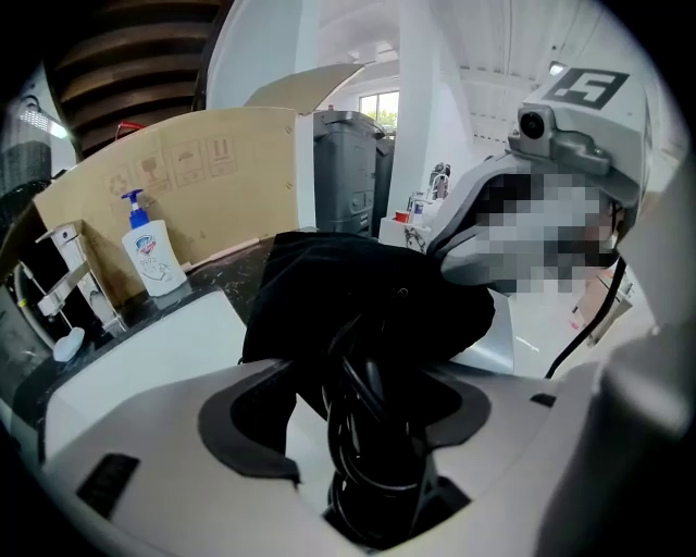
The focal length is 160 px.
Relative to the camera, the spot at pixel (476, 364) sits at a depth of 0.13 metres.
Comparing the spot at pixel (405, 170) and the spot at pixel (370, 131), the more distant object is the spot at pixel (405, 170).
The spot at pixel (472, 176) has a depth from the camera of 0.09 metres.
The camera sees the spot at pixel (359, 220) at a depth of 1.08 metres.
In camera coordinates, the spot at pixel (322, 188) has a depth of 0.84 metres.
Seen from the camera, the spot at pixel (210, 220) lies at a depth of 0.25 metres.
